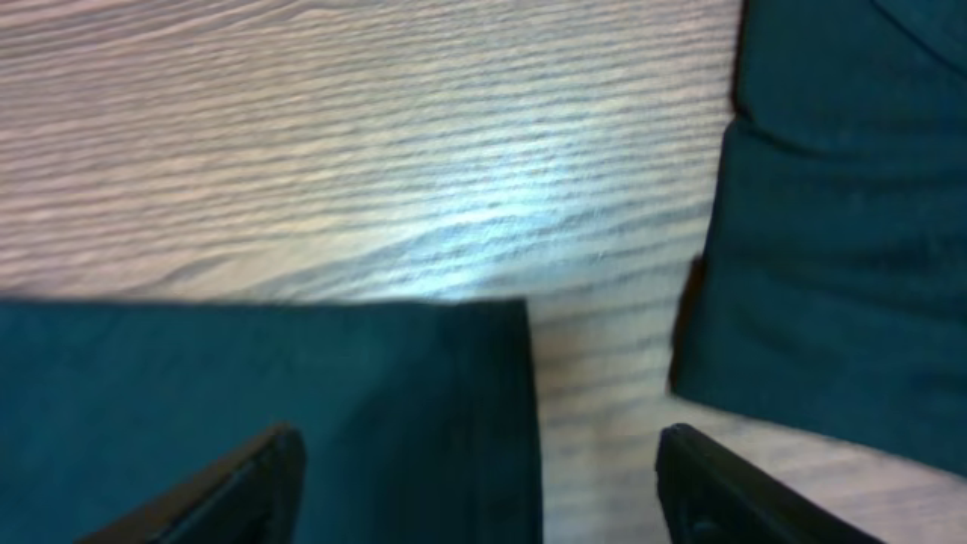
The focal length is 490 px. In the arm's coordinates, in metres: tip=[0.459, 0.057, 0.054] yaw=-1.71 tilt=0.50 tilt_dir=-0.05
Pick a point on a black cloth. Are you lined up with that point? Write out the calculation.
Black cloth: at (145, 384)
Spot straight below the gripper: (488, 392)
Gap right in the picture: about -0.117 m
Gap up in the picture: about 0.000 m
Picture right, in the arm's axes = (cos(yaw), sin(yaw)) = (cos(-1.71), sin(-1.71)) = (-0.139, -0.990)
Picture up, in the arm's axes = (-sin(yaw), cos(yaw)) = (0.990, -0.139)
Move = gap right * picture right + gap up * picture up = -0.117 * (-0.139, -0.990) + 0.000 * (0.990, -0.139) = (0.016, 0.116) m
Goal = tip + move = (0.459, 0.057) + (0.016, 0.116) = (0.475, 0.173) m
Distance to move = sqrt(0.016^2 + 0.116^2) = 0.117 m
Lined up (within 0.02 m)? 0.117 >= 0.02, so no
